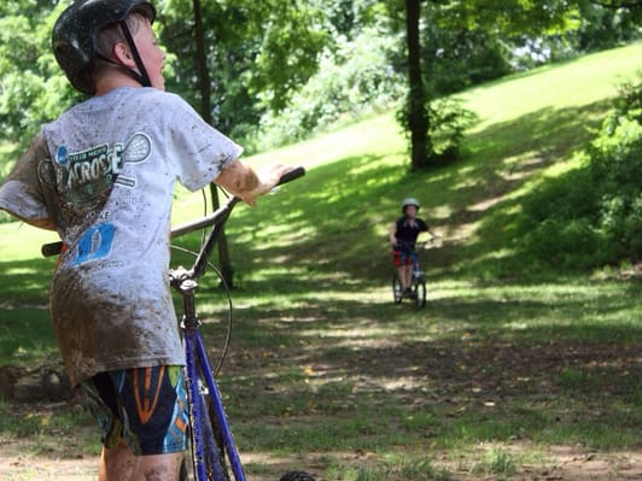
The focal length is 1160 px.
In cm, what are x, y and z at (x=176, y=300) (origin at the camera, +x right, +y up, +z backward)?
(-231, -97, -1850)

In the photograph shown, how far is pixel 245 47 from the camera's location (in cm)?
5982

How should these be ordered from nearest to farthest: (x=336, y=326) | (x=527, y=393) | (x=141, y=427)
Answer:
1. (x=141, y=427)
2. (x=527, y=393)
3. (x=336, y=326)

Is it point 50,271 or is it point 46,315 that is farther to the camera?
point 50,271

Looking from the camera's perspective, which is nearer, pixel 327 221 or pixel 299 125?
pixel 327 221

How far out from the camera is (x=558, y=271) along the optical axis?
21210 mm

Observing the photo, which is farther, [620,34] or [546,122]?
[620,34]

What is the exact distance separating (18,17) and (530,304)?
47.1 m

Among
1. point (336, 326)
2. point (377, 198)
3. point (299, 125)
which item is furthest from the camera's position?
point (299, 125)

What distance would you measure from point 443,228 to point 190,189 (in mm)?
23226

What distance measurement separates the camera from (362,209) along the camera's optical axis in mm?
31091

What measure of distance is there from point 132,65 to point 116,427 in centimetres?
107

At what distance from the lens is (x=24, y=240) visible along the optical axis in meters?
39.1

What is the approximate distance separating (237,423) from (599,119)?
24205mm

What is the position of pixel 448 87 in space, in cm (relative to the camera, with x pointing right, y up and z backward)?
(539, 649, -4890)

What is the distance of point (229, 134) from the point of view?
57822mm

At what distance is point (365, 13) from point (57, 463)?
97.0ft

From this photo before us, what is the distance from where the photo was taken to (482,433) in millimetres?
8005

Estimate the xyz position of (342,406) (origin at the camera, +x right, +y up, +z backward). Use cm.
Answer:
(17, -137, -949)

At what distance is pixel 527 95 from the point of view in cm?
3999

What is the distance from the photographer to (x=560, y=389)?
10050mm

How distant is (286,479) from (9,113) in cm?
6586

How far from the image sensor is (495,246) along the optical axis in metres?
23.7
